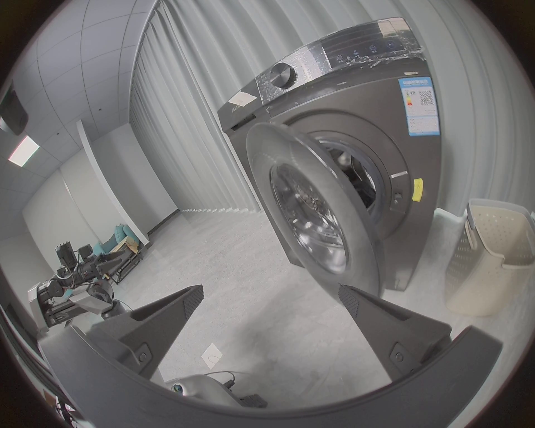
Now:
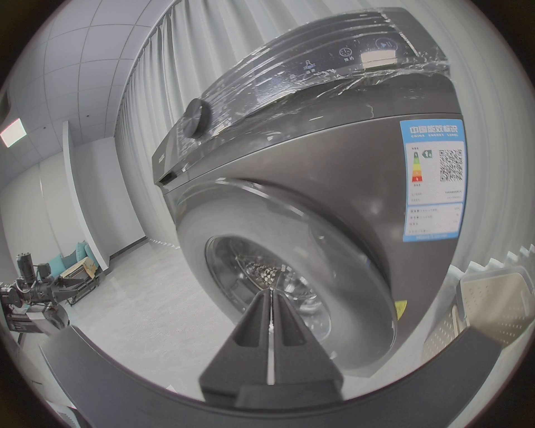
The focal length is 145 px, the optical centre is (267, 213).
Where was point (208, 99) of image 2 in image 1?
[290, 64]
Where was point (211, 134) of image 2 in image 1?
[297, 84]
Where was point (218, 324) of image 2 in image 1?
[268, 261]
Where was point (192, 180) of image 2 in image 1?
[274, 117]
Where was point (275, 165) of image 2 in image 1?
[340, 100]
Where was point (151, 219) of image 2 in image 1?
[184, 189]
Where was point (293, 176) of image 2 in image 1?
[350, 105]
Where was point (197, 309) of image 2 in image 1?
[247, 253]
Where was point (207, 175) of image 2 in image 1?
[289, 111]
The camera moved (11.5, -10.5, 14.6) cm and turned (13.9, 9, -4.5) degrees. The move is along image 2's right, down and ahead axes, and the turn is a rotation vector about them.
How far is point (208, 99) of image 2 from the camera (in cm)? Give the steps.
Match in image 1: (290, 64)
Lens distortion: too large to triangulate
Depth by eye: about 16.2 cm
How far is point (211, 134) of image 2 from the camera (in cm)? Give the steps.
Match in image 1: (297, 84)
Lens distortion: too large to triangulate
Depth by eye: about 17.0 cm
